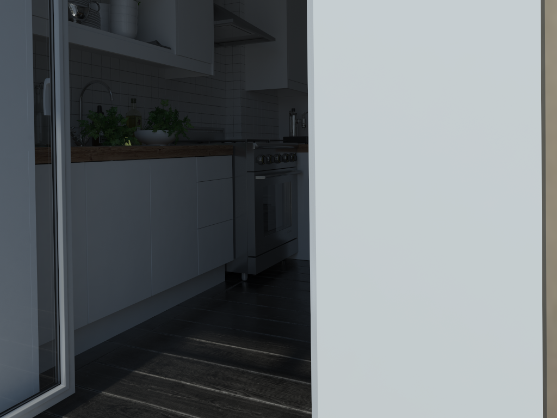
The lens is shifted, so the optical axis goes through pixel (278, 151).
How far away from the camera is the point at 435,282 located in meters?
0.41

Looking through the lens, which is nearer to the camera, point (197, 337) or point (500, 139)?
point (500, 139)

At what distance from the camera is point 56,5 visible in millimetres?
1551

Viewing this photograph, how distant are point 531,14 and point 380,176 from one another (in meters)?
0.17

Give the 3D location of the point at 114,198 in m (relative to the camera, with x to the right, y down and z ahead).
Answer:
(-0.73, 0.21, 2.13)

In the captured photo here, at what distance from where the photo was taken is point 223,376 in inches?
71.4

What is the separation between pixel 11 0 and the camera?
10936mm

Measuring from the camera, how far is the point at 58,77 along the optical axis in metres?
1.56

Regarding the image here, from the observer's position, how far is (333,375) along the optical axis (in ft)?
1.46

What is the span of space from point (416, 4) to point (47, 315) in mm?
10928

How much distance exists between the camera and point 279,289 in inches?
114

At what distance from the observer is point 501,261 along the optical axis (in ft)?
1.26

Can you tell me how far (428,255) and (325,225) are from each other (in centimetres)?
9

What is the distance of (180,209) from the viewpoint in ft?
8.41

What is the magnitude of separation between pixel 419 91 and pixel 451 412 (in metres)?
0.27

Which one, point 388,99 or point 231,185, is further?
point 231,185

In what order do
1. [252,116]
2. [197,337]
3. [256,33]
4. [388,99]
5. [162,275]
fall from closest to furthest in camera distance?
[388,99], [197,337], [162,275], [256,33], [252,116]

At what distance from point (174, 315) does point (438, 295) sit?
2.29 m

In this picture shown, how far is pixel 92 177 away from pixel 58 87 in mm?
556

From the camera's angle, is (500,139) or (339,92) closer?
(500,139)

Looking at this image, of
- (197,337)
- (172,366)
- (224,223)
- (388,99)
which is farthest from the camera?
(224,223)

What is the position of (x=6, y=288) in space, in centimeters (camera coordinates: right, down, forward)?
(-578, 291, 1018)

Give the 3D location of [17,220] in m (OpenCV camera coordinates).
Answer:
(-5.71, 1.51, 10.48)
